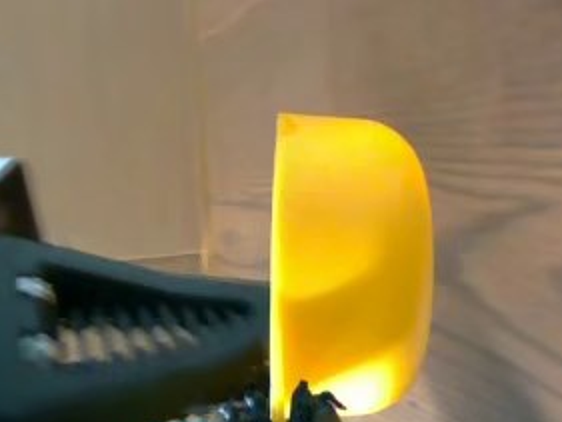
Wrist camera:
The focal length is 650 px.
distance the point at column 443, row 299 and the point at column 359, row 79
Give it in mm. about 161 millimeters
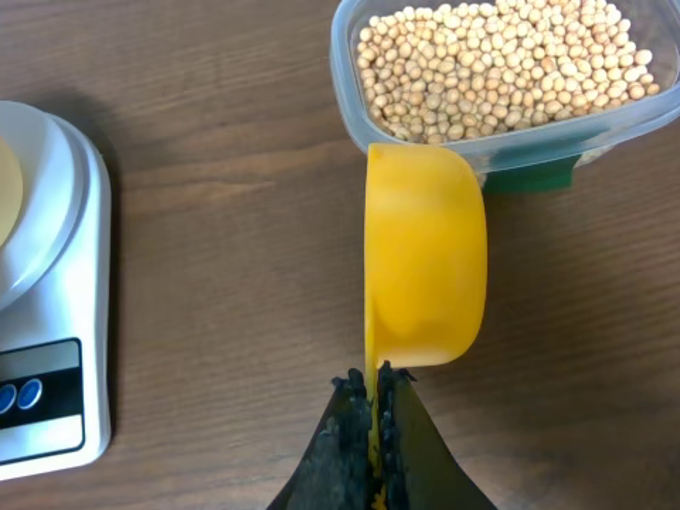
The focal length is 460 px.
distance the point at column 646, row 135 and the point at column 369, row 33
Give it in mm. about 167 millimeters
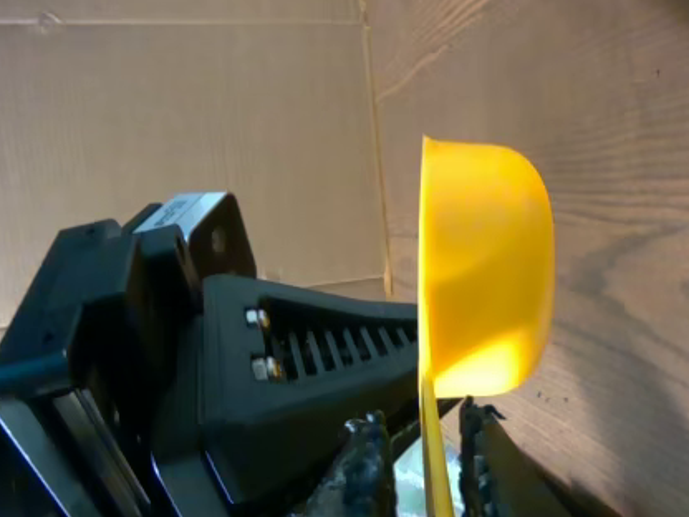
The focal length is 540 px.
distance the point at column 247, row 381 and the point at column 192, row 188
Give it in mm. about 694 millimeters
